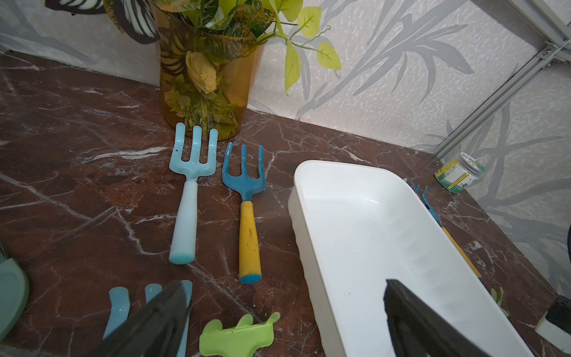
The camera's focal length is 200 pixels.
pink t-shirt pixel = No pink t-shirt visible.
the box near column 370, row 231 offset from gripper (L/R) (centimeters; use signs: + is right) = 15.6
